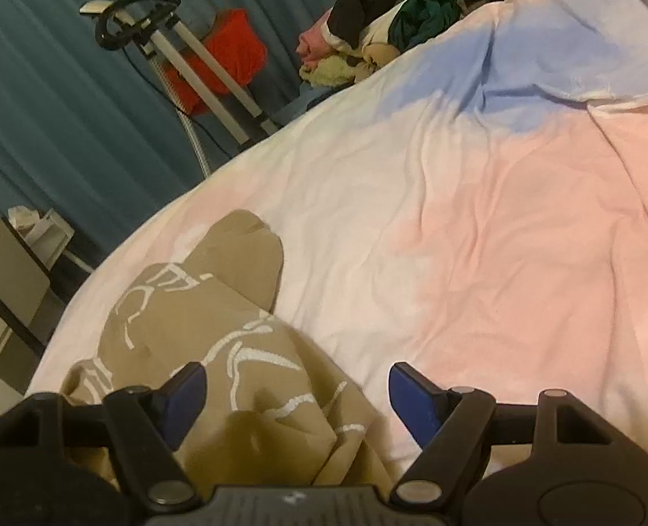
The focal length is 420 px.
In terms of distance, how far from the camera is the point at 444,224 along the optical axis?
27.8 cm

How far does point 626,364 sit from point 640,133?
0.170 meters

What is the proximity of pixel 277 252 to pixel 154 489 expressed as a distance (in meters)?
0.307

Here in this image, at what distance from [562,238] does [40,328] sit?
1465 mm

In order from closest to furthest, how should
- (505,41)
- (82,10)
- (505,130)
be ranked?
(505,130) < (505,41) < (82,10)

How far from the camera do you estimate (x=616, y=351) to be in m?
0.150

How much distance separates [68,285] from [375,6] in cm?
156.5

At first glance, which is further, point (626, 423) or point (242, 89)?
point (242, 89)

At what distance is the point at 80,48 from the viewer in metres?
1.246

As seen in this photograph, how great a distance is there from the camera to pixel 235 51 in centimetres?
106.0

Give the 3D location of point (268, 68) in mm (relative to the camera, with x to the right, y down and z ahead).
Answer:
(-184, -675, 1345)

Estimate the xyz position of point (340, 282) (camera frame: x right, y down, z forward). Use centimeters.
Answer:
(1.1, 1.3, 29.2)

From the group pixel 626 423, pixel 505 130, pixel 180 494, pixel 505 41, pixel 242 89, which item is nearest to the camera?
pixel 180 494

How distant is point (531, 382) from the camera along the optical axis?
0.169 metres

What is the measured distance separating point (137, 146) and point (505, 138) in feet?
5.007

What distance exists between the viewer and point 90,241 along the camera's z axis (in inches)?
66.70

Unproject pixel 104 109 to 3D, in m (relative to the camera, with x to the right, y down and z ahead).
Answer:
(-0.836, -0.601, 1.399)

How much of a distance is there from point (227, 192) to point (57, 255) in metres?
1.311

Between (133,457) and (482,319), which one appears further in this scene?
(482,319)

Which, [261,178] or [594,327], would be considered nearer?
[594,327]

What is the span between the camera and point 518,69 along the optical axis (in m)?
0.337

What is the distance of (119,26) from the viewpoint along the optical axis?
0.881 meters

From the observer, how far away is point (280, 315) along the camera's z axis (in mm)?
309
